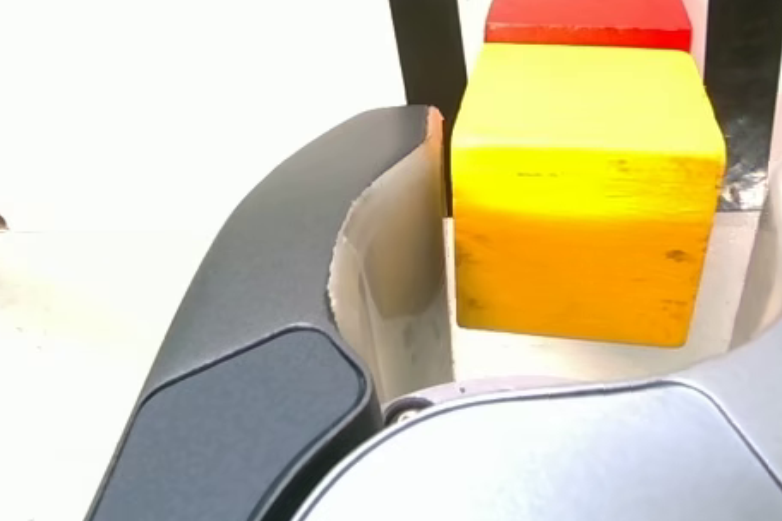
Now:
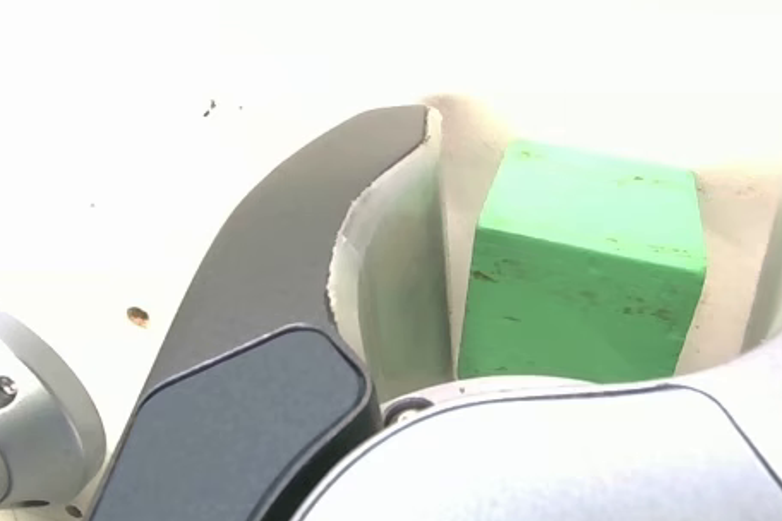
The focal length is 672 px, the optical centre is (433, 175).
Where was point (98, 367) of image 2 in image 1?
out of view
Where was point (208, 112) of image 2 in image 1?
out of view
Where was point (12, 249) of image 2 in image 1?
out of view
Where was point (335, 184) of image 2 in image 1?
moved
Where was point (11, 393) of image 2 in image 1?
out of view
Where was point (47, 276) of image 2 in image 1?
out of view
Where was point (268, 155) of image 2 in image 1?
out of view
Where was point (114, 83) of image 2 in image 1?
out of view
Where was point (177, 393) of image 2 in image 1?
on the gripper
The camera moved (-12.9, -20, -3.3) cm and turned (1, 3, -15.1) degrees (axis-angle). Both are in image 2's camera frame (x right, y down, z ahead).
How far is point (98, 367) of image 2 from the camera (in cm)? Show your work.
In image 1: out of view, so can't triangulate
Depth ≈ 23.3 cm
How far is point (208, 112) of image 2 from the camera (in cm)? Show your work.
In image 1: out of view, so can't triangulate
Depth ≈ 17.2 cm
